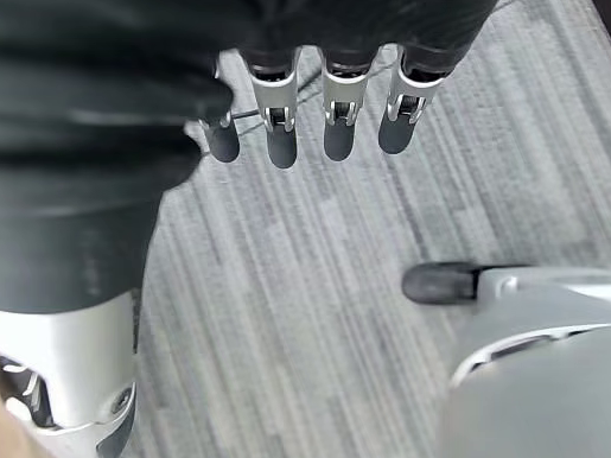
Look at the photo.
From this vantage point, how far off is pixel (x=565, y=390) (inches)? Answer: 7.8 in.
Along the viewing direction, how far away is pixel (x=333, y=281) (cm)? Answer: 61.2 cm.
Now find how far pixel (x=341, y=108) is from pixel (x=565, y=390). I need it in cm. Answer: 17.7 cm.
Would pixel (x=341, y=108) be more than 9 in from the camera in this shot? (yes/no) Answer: No.
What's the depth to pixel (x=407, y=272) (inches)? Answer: 23.1 in.
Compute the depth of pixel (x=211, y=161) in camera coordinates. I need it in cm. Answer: 67.2 cm.
